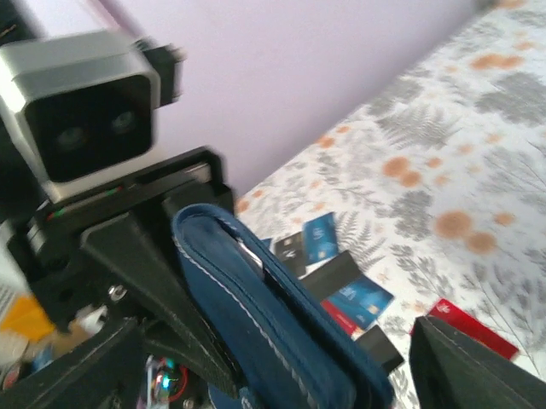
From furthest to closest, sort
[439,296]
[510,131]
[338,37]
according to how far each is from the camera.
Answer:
1. [338,37]
2. [510,131]
3. [439,296]

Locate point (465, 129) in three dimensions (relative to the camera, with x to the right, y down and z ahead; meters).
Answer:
(0.274, -0.106, 0.518)

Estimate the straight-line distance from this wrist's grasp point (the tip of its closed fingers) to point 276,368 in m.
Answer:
0.011

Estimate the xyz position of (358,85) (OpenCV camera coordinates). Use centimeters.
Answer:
(17.0, -23.6, 72.7)

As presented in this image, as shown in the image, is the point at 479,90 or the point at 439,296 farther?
the point at 479,90

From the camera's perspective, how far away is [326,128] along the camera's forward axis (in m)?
0.754

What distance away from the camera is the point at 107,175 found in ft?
0.512

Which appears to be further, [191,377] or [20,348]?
[20,348]

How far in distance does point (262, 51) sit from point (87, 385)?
2.135 ft

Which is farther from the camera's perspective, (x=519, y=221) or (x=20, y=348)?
(x=20, y=348)

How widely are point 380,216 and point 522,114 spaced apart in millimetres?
226

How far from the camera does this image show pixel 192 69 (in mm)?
627

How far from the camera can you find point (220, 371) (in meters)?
0.121

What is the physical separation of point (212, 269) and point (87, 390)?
0.038m

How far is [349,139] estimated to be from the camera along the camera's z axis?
665 mm

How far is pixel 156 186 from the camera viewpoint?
0.165 m

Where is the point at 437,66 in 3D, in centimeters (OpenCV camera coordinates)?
(29.4, -24.7, 65.4)

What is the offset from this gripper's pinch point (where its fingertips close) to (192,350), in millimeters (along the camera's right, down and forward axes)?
(-31, 17, 33)

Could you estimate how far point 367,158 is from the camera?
1.979 ft

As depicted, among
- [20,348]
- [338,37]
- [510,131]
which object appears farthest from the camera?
[20,348]

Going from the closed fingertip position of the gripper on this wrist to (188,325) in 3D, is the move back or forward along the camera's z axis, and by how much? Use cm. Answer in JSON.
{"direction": "forward", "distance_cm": 3.0}

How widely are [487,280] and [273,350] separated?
365 millimetres

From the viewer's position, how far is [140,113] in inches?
5.17

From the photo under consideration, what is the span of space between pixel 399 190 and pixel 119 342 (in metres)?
0.487

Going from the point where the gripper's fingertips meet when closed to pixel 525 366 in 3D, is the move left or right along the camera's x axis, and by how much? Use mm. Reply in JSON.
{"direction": "right", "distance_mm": 214}

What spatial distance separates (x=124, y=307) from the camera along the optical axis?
0.513ft

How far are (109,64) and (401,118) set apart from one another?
58.0 centimetres
